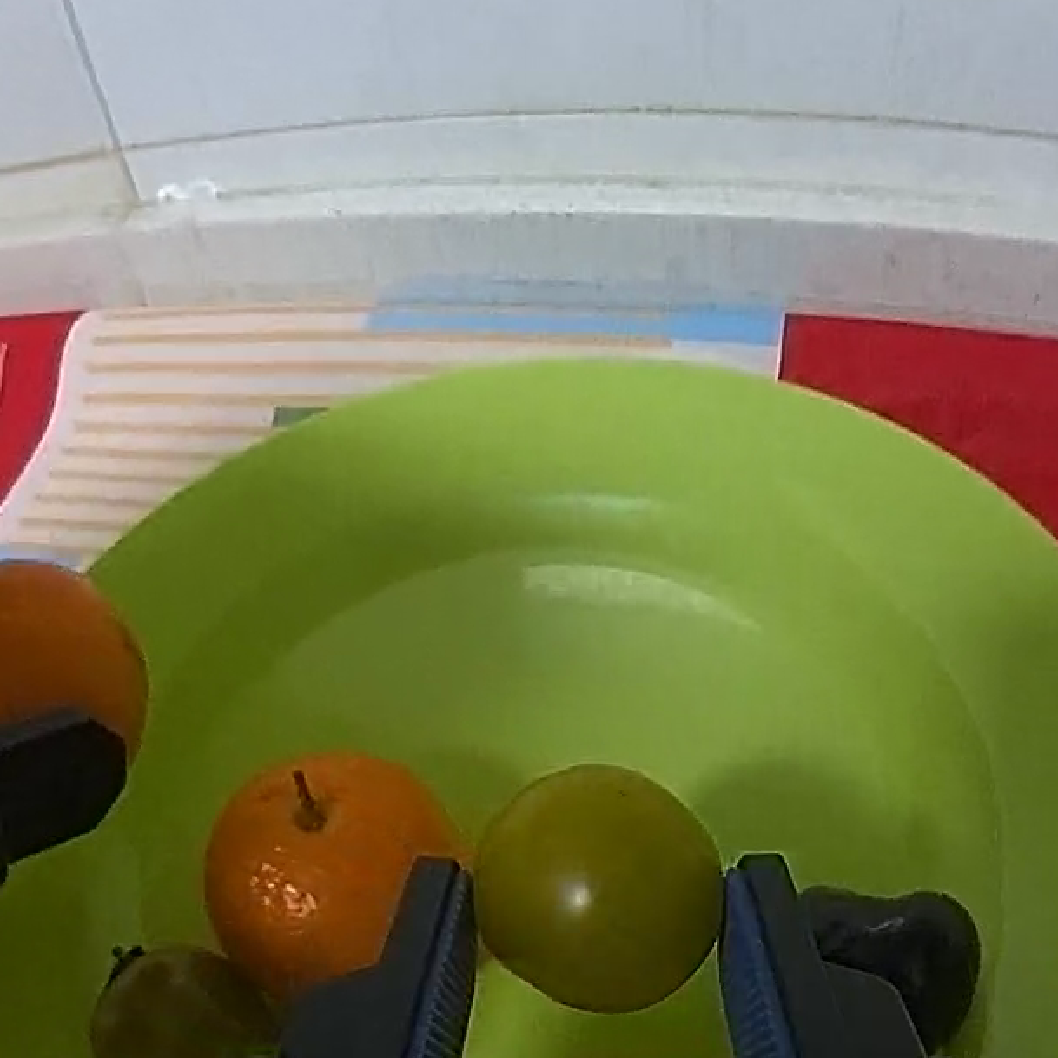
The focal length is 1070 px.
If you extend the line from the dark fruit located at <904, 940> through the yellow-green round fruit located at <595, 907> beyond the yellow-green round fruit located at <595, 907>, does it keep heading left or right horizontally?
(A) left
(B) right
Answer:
A
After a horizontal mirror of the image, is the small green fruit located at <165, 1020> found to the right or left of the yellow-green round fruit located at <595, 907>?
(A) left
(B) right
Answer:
B
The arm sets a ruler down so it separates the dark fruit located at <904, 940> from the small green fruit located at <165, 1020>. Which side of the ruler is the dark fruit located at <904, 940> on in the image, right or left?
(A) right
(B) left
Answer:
A
